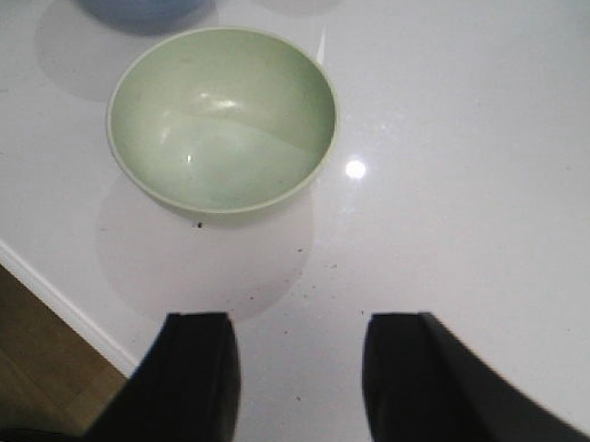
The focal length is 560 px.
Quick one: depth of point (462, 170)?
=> Approximately 38.6cm.
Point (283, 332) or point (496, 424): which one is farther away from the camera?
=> Point (283, 332).
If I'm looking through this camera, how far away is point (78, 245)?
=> Approximately 34.6cm.
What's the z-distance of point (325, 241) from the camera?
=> Approximately 35.6cm.
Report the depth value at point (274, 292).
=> Approximately 33.9cm.
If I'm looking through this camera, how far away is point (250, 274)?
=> Approximately 34.3cm.
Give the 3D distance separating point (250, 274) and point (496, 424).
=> Approximately 27.2cm.
